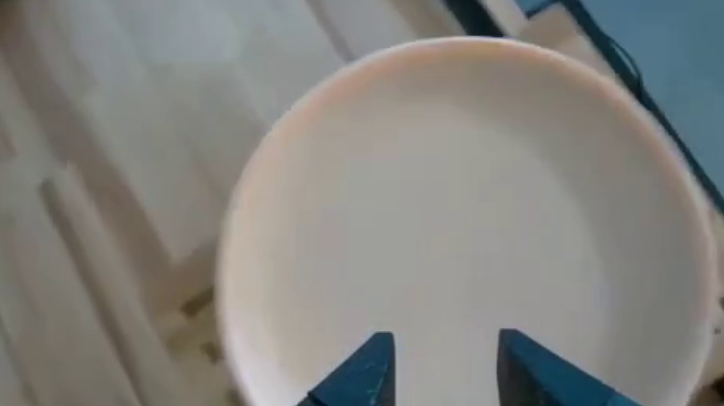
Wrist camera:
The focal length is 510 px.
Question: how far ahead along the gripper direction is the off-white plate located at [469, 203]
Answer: I'd say 11.2 cm.

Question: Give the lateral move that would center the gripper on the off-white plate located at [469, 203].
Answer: About 1.8 cm right, I think.

